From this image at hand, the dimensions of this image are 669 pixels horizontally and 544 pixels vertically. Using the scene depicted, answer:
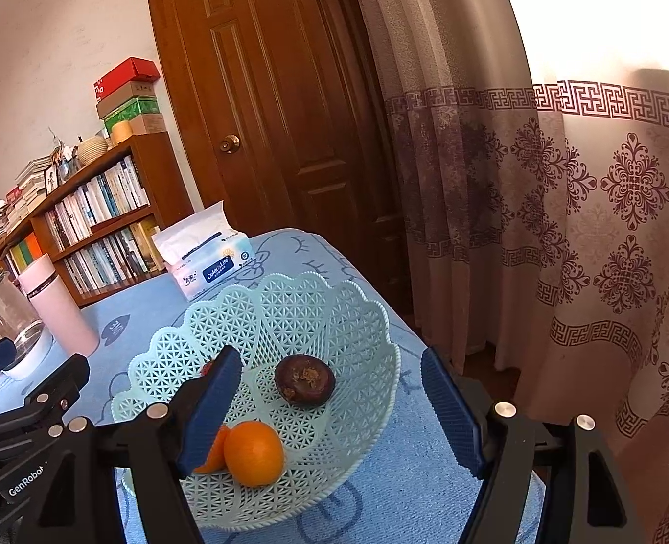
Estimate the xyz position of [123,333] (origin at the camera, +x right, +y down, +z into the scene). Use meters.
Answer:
(-0.310, 0.090, 0.357)

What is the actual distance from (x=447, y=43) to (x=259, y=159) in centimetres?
78.5

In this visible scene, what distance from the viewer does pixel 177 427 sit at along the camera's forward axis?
0.215 feet

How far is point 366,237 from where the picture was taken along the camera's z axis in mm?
1206

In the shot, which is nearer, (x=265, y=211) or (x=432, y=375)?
(x=432, y=375)

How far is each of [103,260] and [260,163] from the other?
0.844 meters

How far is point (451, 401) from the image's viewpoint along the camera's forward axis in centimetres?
8.1

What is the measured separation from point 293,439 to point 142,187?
1106 millimetres

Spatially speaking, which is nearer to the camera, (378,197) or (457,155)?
(457,155)

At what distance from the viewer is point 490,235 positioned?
2.494ft

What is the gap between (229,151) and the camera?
1.038 m

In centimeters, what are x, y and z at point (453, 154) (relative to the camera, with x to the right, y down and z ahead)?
(27.9, -27.4, 62.8)

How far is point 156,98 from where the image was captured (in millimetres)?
918

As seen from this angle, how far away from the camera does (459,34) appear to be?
498 mm

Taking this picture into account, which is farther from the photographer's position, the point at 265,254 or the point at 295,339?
the point at 265,254

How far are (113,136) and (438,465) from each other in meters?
1.209

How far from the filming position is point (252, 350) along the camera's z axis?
261mm

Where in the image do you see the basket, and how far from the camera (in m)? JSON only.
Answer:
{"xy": [370, 324], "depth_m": 0.202}
